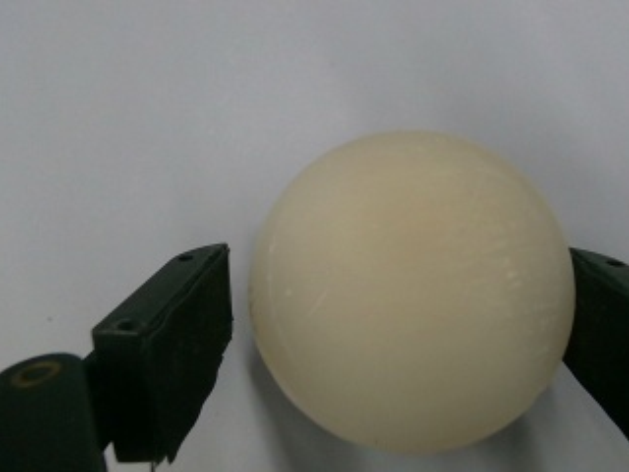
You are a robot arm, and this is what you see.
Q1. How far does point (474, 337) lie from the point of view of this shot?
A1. 7.8 centimeters

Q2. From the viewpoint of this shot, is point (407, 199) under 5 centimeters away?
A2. no

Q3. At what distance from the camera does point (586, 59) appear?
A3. 12.1 centimeters

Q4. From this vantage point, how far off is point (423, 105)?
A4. 12.3 centimeters

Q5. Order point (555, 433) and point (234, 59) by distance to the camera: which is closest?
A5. point (555, 433)

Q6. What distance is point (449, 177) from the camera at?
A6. 8.6 centimeters

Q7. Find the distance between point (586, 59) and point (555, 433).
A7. 10.7 centimeters

